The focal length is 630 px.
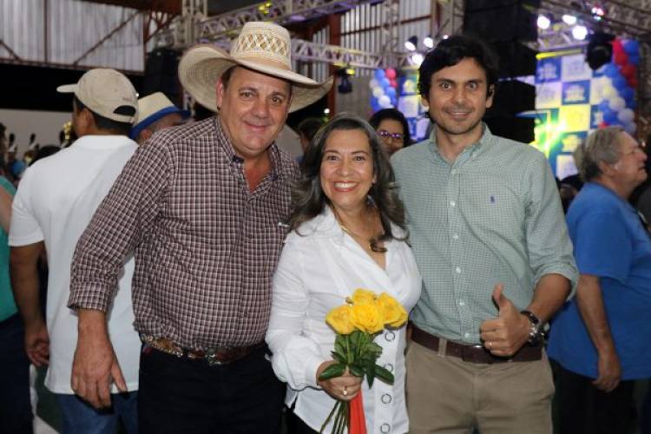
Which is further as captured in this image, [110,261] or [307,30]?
[307,30]

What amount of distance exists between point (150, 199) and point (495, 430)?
1468 mm

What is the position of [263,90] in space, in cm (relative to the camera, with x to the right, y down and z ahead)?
(-22, -45, 224)

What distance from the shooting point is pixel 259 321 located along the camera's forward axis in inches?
85.7

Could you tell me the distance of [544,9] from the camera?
9.56m

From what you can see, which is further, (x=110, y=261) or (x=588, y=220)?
(x=588, y=220)

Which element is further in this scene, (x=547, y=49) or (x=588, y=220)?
(x=547, y=49)

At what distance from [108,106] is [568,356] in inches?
99.5

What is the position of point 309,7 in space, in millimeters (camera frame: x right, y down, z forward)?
(-289, -3769, 11375)

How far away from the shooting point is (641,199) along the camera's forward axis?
3793 millimetres

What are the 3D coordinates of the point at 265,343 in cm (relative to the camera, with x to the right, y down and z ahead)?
(-22, 46, 230)

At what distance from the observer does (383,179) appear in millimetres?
2354

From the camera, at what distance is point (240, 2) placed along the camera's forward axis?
764 inches

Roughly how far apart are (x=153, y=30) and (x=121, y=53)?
130 cm

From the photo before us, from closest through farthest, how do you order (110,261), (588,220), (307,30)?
(110,261), (588,220), (307,30)

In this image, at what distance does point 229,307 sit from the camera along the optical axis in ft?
6.91

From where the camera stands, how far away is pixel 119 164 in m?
2.56

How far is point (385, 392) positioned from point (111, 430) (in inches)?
47.1

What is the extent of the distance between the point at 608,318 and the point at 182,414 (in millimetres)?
2138

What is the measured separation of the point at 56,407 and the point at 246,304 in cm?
310

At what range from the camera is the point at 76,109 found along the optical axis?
270 centimetres

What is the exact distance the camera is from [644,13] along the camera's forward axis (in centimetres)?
1113

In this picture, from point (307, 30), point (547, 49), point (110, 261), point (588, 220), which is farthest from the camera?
point (307, 30)
